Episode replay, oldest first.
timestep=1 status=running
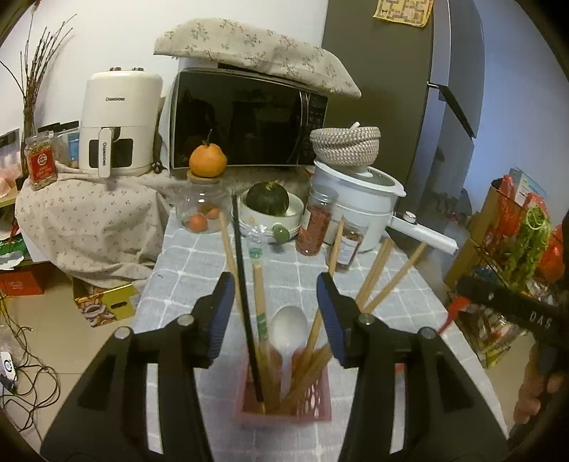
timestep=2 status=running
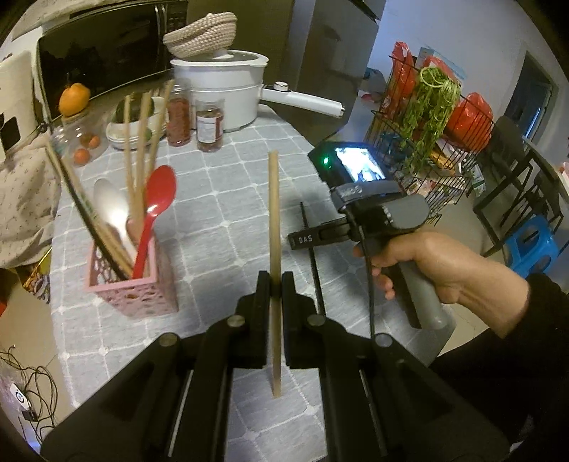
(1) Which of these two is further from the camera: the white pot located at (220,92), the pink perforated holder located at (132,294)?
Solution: The white pot is the farther one.
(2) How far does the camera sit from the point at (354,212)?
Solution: Roughly 17.6 centimeters from the viewpoint.
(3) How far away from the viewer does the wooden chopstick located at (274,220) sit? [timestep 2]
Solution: The wooden chopstick located at (274,220) sits about 13.7 centimeters away.
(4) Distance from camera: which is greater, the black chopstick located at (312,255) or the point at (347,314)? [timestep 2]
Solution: The farther one is the black chopstick located at (312,255).
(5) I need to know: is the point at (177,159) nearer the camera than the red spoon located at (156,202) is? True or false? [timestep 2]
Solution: False.
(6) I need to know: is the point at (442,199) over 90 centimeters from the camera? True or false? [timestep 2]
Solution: False.
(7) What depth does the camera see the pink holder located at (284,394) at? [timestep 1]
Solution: The depth is 16.4 centimeters.
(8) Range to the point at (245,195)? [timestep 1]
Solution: Somewhere near 50.3 centimeters.
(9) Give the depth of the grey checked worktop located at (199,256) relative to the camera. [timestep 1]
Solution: I'd say 40.7 centimeters.
